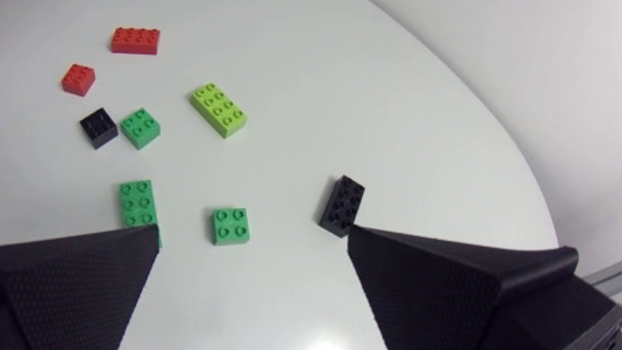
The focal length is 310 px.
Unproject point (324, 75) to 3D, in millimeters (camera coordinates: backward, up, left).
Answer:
(-447, 147, -23)

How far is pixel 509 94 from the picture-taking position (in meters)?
0.600

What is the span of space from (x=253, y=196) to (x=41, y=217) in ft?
0.736

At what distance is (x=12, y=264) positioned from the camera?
0.115 feet

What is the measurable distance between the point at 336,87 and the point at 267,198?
21.1 cm

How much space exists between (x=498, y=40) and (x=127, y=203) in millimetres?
721

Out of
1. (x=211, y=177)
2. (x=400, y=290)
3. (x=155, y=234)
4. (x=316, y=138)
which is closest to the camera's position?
(x=400, y=290)

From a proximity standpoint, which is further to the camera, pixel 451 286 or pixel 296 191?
pixel 296 191

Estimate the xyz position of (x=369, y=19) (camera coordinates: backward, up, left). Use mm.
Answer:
(-590, 322, -134)

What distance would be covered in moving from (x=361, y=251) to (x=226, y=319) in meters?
0.205

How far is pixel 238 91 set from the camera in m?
0.370

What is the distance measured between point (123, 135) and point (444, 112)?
1.730ft

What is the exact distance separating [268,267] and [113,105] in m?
0.249

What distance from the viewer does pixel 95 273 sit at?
6.1cm

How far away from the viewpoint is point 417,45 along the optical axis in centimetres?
62.4

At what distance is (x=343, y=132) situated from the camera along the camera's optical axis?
16.14 inches

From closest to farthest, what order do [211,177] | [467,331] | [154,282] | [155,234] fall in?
[467,331] → [155,234] → [154,282] → [211,177]

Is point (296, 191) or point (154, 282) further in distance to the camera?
point (296, 191)

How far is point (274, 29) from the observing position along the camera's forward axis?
0.455m

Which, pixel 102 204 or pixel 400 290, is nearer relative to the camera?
pixel 400 290

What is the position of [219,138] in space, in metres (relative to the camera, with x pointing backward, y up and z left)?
(-0.332, 0.041, 0.101)

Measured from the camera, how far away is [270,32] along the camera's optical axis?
44.6 centimetres

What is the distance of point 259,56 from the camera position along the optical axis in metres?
0.413
